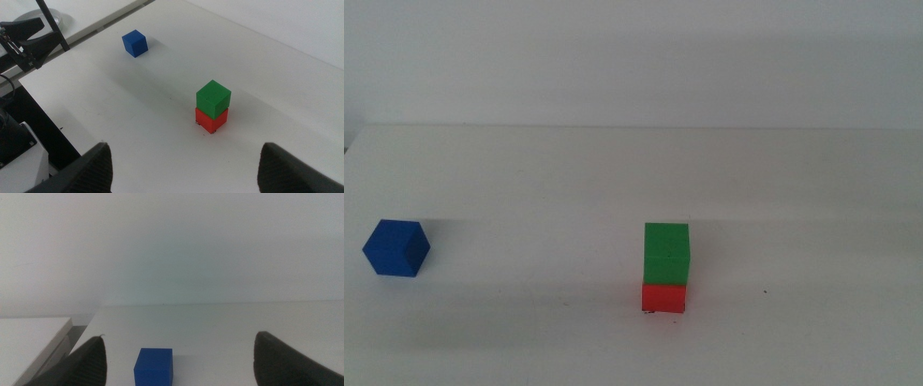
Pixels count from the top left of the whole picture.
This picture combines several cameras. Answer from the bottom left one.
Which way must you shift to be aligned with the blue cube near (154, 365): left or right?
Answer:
left
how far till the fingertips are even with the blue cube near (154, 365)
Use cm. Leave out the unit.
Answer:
17.7
